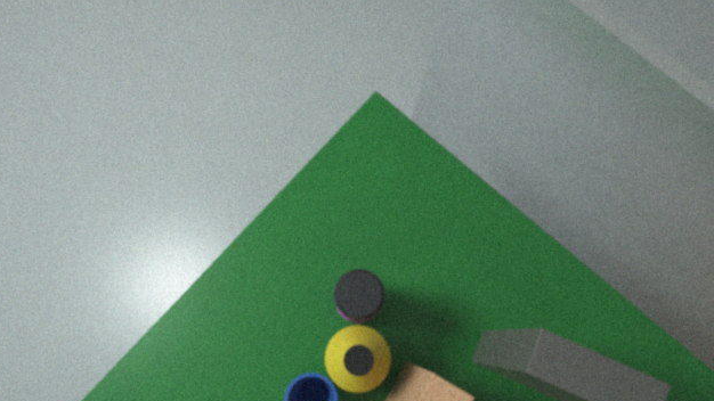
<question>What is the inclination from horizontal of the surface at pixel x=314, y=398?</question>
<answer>approx. 0°</answer>
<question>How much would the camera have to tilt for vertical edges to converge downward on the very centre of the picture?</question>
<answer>approx. 14°</answer>
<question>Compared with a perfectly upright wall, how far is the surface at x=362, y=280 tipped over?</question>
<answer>approx. 90°</answer>
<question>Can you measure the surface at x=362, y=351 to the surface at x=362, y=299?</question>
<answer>approx. 0.06 m</answer>
